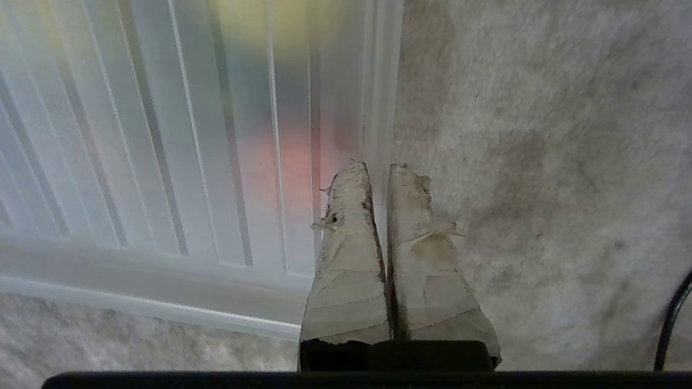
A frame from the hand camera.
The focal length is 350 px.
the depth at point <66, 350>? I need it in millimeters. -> Its depth is about 379 millimeters.
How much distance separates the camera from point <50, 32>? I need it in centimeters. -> I'd estimate 20.4 centimeters.
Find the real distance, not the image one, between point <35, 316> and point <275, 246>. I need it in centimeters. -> The distance is about 29.3 centimeters.
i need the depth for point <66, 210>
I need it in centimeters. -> The depth is 28.0 centimeters.
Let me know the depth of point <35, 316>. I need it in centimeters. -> About 35.6 centimeters from the camera.
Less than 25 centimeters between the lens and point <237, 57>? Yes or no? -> Yes.
